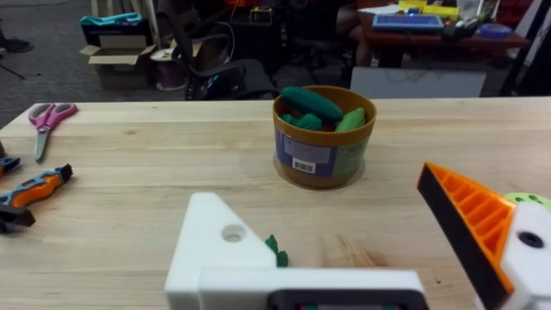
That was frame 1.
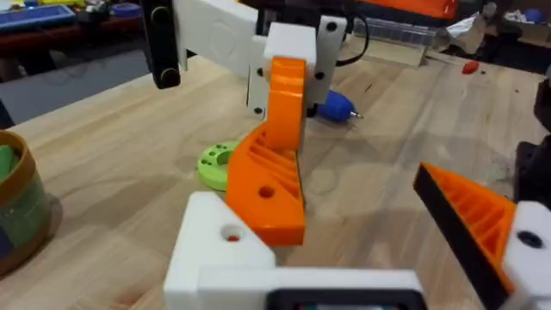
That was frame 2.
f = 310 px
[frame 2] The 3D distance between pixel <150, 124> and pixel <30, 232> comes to 259 millimeters.
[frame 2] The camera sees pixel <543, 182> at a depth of 406 millimeters.
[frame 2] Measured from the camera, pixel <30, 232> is 310 millimeters away.
